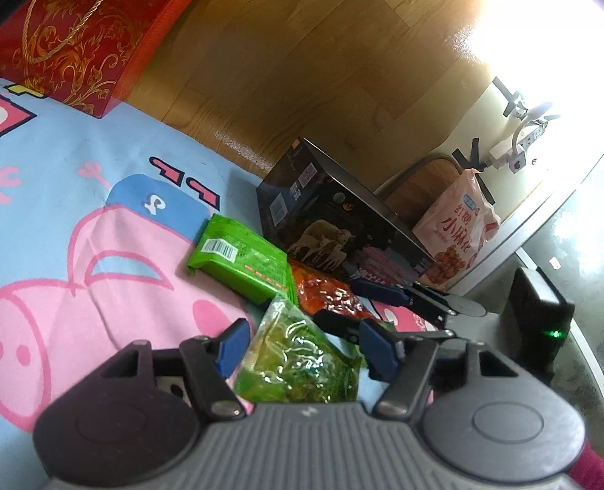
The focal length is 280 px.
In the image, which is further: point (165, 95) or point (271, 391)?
point (165, 95)

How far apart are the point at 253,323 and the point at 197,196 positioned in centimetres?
12.4

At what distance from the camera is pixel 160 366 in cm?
7.8

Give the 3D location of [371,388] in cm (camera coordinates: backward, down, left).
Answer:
(-20.4, 10.4, -5.1)

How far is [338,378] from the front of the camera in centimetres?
17.1

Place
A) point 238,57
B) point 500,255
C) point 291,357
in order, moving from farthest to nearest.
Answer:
1. point 500,255
2. point 238,57
3. point 291,357

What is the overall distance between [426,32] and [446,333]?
0.387 m

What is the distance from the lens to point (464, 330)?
0.641 feet

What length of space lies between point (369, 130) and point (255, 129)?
0.167 meters

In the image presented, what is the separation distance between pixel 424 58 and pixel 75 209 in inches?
17.05

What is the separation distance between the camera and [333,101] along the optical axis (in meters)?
0.343

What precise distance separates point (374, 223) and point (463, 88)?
308 millimetres

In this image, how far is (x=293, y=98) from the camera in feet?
1.092

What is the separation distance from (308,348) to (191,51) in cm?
35.5

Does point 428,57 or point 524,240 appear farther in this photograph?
point 524,240

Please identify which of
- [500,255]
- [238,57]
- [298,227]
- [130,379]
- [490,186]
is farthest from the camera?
[500,255]

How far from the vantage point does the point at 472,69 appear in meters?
0.315

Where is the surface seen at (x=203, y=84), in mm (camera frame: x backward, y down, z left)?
(-293, -224, 135)

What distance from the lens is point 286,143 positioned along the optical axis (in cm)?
37.9

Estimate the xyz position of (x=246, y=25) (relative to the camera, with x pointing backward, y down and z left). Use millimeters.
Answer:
(-247, -284, 75)

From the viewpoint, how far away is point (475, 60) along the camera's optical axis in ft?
0.998

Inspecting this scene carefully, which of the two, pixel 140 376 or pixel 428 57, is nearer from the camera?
pixel 140 376

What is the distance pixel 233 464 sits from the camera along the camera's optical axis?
0.042 metres
